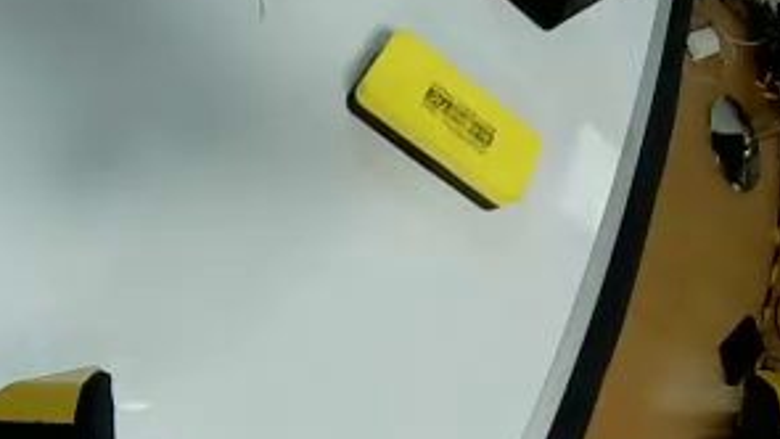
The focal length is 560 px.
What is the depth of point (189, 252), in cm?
23.9
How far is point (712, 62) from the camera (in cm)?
200.9
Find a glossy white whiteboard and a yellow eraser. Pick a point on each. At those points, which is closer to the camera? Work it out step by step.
Glossy white whiteboard: pixel (6, 122), depth: about 20.9 cm
Yellow eraser: pixel (411, 91), depth: about 29.0 cm
Comparison: 20.9 < 29.0
Closer: glossy white whiteboard
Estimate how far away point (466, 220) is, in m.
0.316
